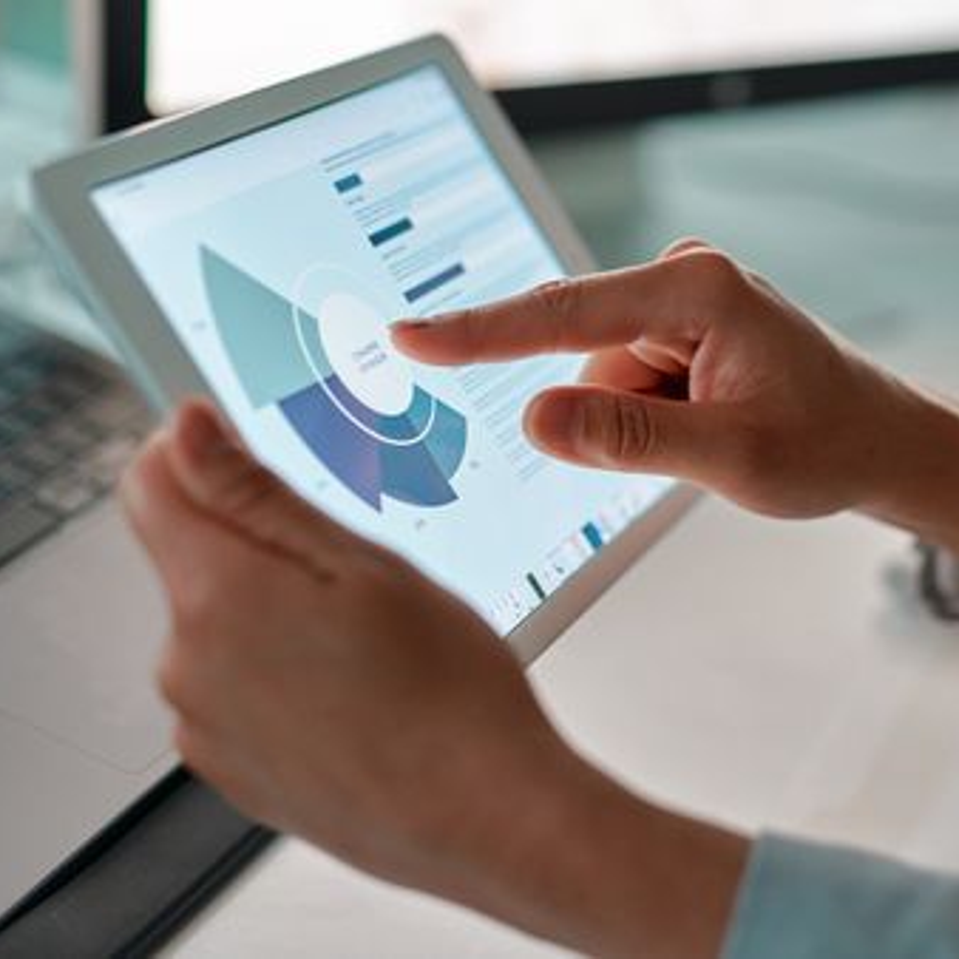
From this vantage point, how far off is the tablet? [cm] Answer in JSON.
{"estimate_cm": 78.5}
